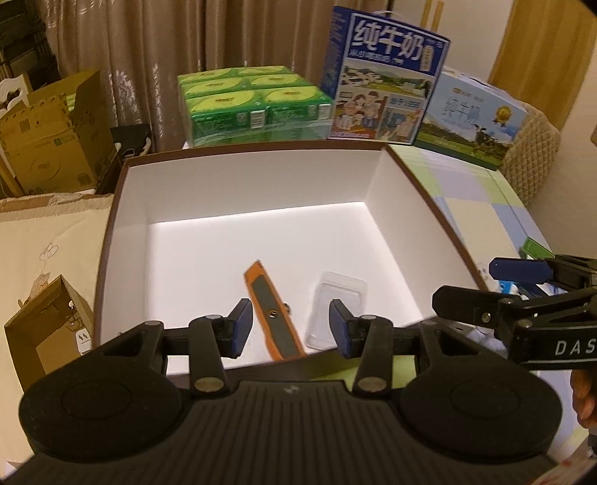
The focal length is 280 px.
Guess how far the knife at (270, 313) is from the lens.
~28.8 cm.
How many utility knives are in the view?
There is one utility knife.
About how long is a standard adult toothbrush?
About 19 centimetres
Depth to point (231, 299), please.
~31.2 cm.
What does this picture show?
A black gripper reaches towards a white-lined open box holding an orange and black utility knife and a small clear plastic case, with cartons and green packs on the table behind.
